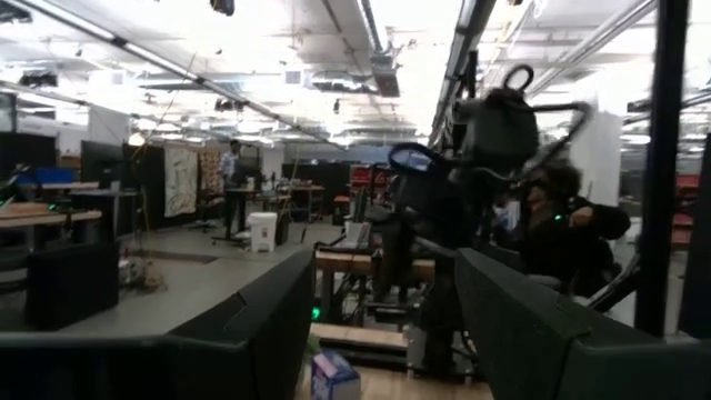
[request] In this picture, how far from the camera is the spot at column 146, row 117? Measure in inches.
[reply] 217.3
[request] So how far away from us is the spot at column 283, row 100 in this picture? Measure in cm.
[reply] 577.9
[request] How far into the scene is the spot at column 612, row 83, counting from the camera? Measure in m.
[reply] 4.198
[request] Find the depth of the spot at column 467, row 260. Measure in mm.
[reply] 98
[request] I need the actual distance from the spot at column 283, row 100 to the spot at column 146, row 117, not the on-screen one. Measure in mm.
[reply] 2125
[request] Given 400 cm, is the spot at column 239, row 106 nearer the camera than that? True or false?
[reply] False.
